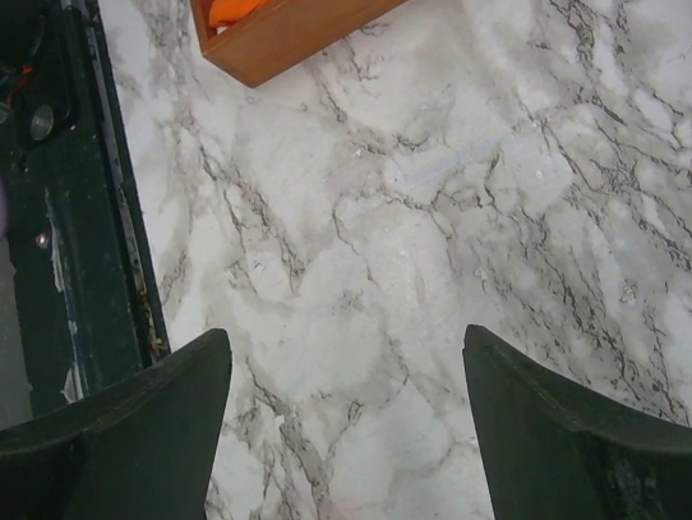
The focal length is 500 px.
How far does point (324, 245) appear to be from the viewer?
0.299 metres

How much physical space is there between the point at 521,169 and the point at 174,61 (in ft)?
0.887

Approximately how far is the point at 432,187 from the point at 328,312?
3.64 inches

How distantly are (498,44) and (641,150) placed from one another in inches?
3.66

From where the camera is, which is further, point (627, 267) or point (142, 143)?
point (142, 143)

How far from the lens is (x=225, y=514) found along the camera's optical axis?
0.310 meters

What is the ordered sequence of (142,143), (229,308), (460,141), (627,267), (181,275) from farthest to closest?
(142,143)
(181,275)
(229,308)
(460,141)
(627,267)

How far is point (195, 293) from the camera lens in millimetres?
342

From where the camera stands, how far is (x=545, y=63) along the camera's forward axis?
0.252 meters

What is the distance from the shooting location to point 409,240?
275 millimetres

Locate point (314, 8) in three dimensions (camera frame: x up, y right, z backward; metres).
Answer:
(0.140, -0.017, -0.283)

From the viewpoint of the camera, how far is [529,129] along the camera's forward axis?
0.826ft

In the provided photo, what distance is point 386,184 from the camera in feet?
0.937

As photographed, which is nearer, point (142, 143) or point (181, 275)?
point (181, 275)

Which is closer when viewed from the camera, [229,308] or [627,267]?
[627,267]

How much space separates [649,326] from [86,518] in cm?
22.5

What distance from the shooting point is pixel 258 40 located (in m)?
0.297

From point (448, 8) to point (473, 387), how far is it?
22.9 cm

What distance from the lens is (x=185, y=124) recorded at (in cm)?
36.5

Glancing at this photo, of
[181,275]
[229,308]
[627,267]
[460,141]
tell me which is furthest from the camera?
[181,275]

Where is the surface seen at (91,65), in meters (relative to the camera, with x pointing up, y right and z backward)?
(0.163, -0.214, -0.431)

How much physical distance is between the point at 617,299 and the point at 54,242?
1.343 ft

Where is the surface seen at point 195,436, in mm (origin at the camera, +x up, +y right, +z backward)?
(-42, -35, -118)
